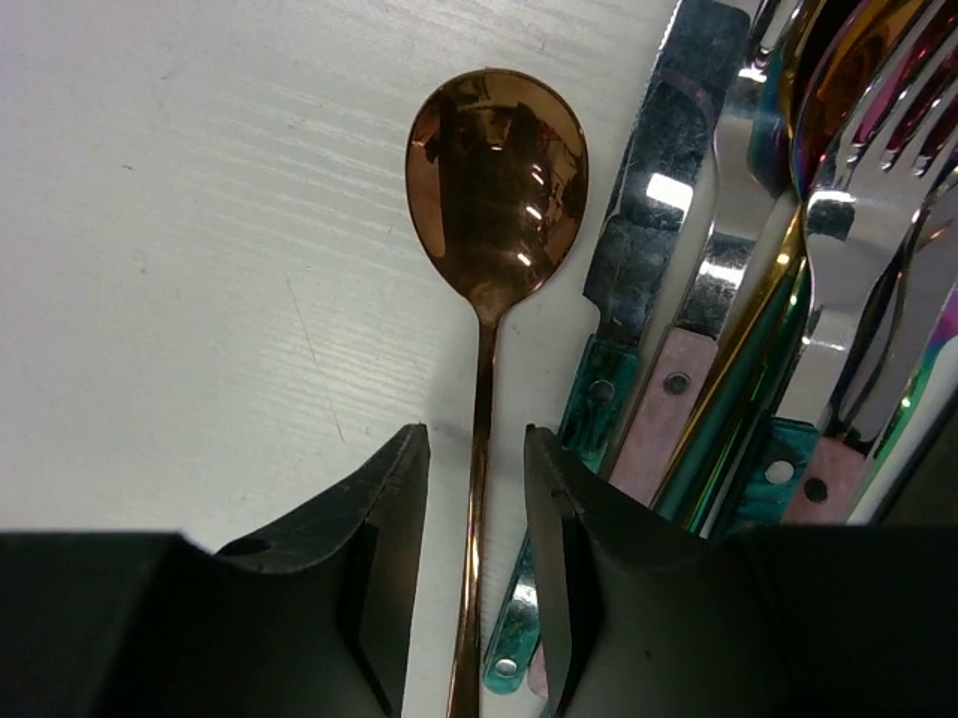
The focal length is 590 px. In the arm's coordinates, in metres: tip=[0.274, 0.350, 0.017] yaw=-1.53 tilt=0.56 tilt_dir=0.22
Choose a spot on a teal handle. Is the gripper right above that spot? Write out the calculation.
Teal handle: pixel (609, 365)
Where the gripper would land: (477, 425)
Gap right in the image ~ 0.033 m
Gap up in the image ~ 0.019 m
Image right, in the arm's axes = (cos(yaw), sin(yaw)) = (cos(-1.53), sin(-1.53)) = (0.041, -0.999)
Image up, in the arm's axes = (-sin(yaw), cos(yaw)) = (0.999, 0.041)
Move = gap right * image right + gap up * image up = 0.033 * (0.041, -0.999) + 0.019 * (0.999, 0.041) = (0.020, -0.032) m
New position = tip + move = (0.274, 0.350) + (0.020, -0.032) = (0.294, 0.318) m
Length of the move = sqrt(0.020**2 + (-0.032)**2) = 0.038 m
Lined up (within 0.02 m)? 0.038 >= 0.02, so no
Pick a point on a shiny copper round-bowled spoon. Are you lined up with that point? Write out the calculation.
Shiny copper round-bowled spoon: pixel (497, 163)
Where the gripper would land: (477, 425)
Gap right in the image ~ 0.006 m
Gap up in the image ~ 0.066 m
Image right, in the arm's axes = (cos(yaw), sin(yaw)) = (cos(-1.53), sin(-1.53)) = (0.041, -0.999)
Image up, in the arm's axes = (-sin(yaw), cos(yaw)) = (0.999, 0.041)
Move = gap right * image right + gap up * image up = 0.006 * (0.041, -0.999) + 0.066 * (0.999, 0.041) = (0.066, -0.003) m
New position = tip + move = (0.274, 0.350) + (0.066, -0.003) = (0.340, 0.347) m
Length of the move = sqrt(0.066**2 + (-0.003)**2) = 0.066 m
Lined up (within 0.02 m)? 0.066 >= 0.02, so no
